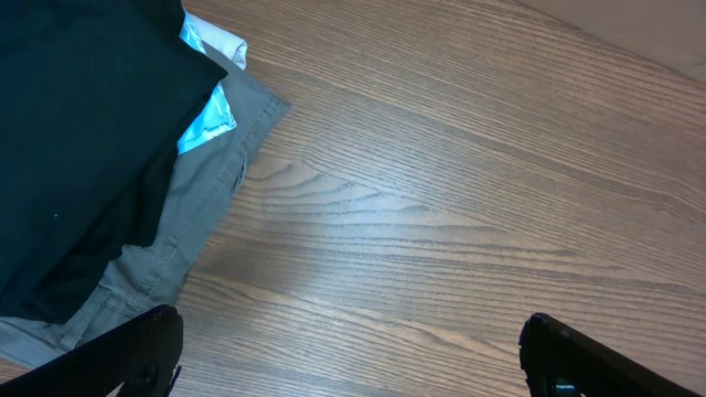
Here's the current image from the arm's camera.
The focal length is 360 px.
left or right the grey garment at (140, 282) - left
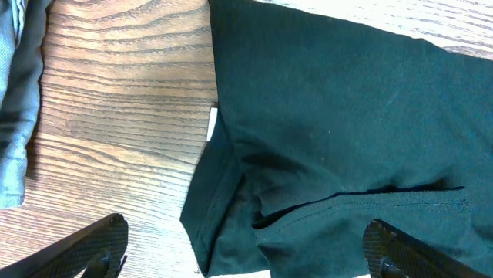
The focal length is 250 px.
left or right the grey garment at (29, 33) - left
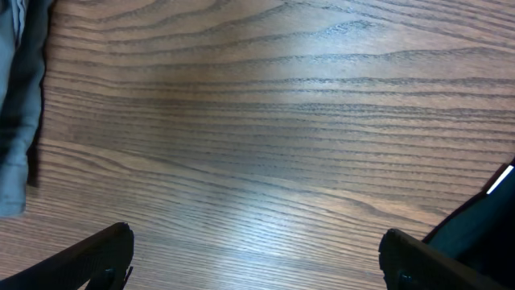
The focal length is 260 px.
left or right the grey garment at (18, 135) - left
